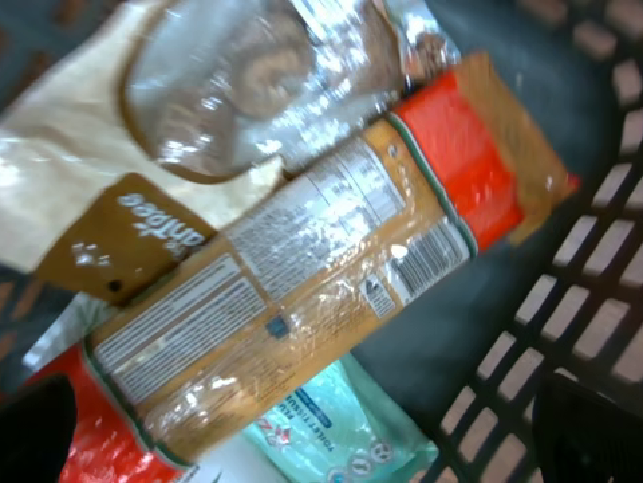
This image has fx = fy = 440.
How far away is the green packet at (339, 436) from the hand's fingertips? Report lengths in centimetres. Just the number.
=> 17.0
